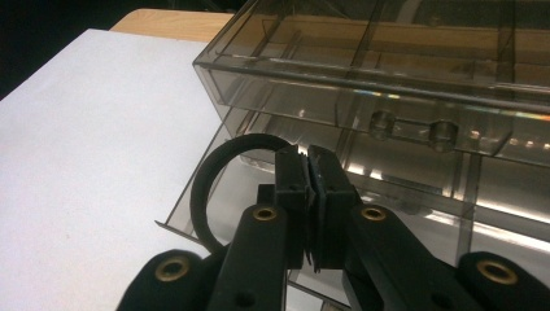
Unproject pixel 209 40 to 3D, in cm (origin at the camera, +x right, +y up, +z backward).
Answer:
(-9.3, 16.4, -40.1)

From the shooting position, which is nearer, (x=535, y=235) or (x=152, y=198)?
(x=535, y=235)

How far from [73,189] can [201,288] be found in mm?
276

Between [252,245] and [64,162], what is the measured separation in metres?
0.315

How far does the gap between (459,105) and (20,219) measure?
0.352 meters

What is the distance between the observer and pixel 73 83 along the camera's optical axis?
37.9 cm

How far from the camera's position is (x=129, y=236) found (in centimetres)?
22.5

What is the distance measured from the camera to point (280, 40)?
0.722 ft

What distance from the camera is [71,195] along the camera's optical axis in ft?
0.865

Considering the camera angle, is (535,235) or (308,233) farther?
(535,235)

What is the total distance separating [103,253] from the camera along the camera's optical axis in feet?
0.726

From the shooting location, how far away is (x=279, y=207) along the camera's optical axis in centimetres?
7.5

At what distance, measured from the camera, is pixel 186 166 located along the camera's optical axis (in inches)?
10.00

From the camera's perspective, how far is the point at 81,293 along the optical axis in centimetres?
20.6

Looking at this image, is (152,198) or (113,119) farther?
(113,119)

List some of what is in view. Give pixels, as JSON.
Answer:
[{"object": "thin black ring", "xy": [208, 175]}]

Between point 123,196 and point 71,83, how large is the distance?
9.19 inches

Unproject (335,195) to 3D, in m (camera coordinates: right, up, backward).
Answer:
(0.016, -0.011, -0.076)
